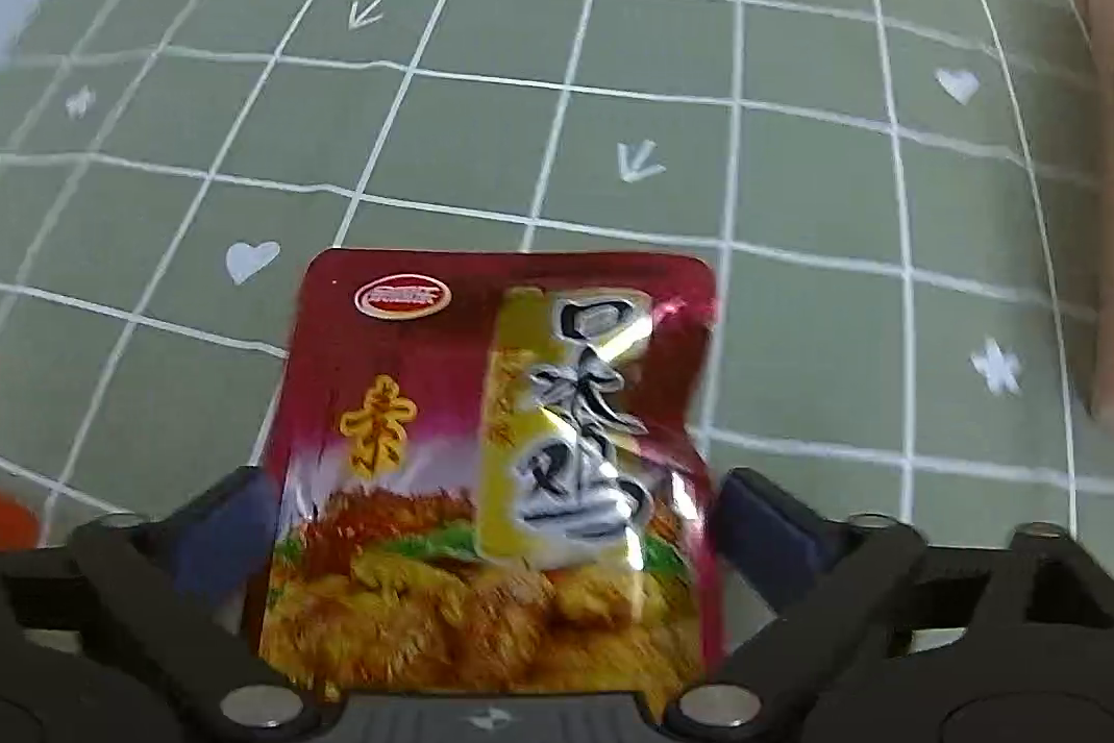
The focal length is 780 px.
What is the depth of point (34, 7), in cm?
28.6
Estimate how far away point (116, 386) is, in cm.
18.2
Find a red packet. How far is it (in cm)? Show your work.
Pixel: (491, 475)
Endpoints: (269, 465), (709, 484)
Size in pixels = √((709 − 269)² + (484 − 465)²) = 440 px
Actual size ≈ 7.9 cm
Distance from the camera = focal length × actual size ÷ size in pixels = 780 × 7.9 ÷ 440 = 14.0 cm
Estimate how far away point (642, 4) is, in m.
0.237
